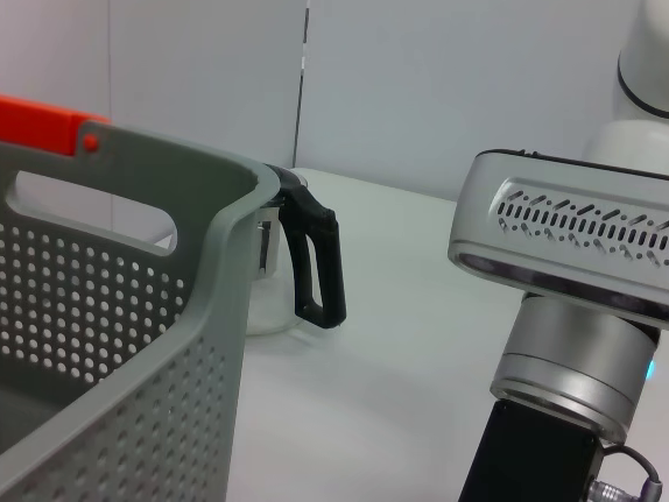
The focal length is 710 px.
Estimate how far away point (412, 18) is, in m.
0.854
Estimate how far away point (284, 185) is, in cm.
52.6
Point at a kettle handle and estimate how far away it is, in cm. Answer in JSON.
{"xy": [307, 219], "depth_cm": 51.3}
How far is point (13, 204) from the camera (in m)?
0.405
